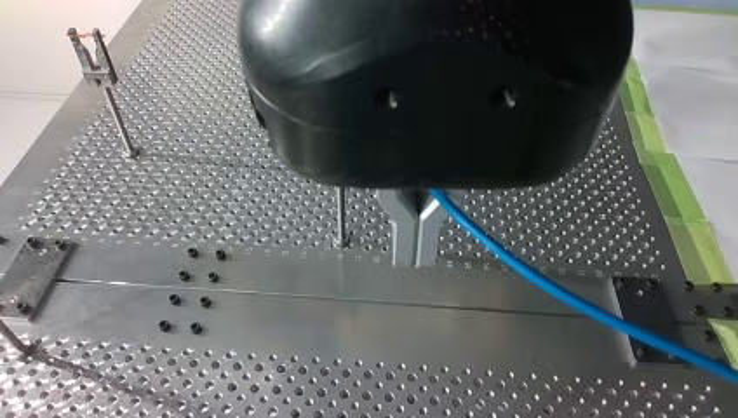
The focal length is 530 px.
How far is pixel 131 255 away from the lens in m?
0.569

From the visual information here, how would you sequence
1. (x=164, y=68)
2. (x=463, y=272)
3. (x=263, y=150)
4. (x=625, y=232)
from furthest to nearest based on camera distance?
(x=164, y=68) > (x=263, y=150) > (x=625, y=232) > (x=463, y=272)

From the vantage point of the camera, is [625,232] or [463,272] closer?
[463,272]

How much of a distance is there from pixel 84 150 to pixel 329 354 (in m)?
0.431

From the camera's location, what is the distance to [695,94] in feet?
2.629

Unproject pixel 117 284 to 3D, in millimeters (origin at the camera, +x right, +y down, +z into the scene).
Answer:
(-263, 61, 543)

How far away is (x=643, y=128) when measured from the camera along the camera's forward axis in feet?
2.438

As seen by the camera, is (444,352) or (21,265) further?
(21,265)

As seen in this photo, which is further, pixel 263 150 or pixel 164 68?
pixel 164 68

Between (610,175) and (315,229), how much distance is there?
37.9 centimetres

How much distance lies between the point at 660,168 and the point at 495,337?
0.356 metres

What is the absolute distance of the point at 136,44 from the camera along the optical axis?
844 millimetres

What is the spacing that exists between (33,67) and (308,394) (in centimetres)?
71.8

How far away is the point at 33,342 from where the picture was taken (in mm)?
497

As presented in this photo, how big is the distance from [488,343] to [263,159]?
362 mm

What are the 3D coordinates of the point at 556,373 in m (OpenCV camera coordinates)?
(0.168, 0.137, 0.492)

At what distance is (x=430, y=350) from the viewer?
19.85 inches

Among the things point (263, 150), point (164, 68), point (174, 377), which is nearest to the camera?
point (174, 377)

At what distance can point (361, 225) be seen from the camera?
607mm

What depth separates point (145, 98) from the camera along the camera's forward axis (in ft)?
2.471

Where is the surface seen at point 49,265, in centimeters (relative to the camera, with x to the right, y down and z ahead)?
(-33.8, 4.2, 55.1)

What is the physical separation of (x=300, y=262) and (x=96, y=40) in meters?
0.315

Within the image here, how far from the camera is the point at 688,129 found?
0.745 m
